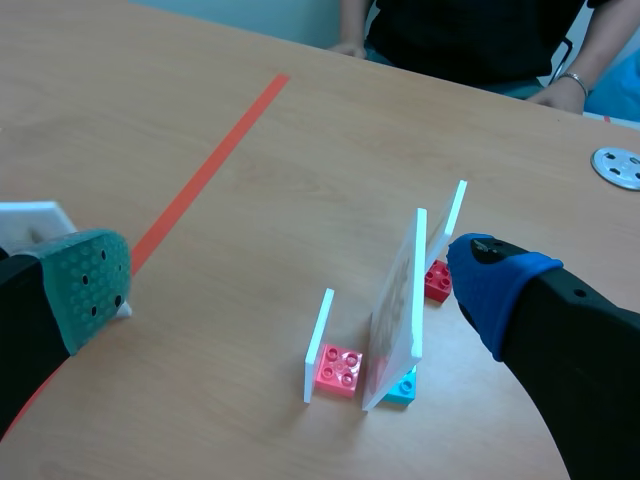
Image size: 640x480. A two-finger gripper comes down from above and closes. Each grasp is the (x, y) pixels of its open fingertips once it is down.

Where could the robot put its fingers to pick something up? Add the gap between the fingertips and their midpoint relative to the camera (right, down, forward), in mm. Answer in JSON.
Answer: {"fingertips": [[299, 336], [338, 346]], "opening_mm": 28, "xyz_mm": [-5, 73, 278]}

